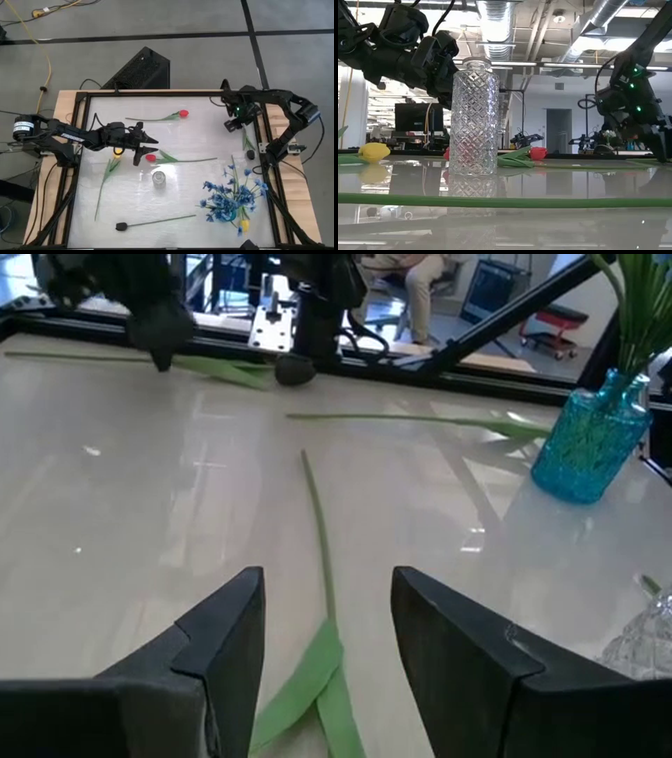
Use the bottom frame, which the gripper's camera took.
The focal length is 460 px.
The blue vase at 587,442 is positioned to the gripper's right.
Depth-wise, along the approach, the blue vase at 587,442 lies in front of the fingers by 269 mm.
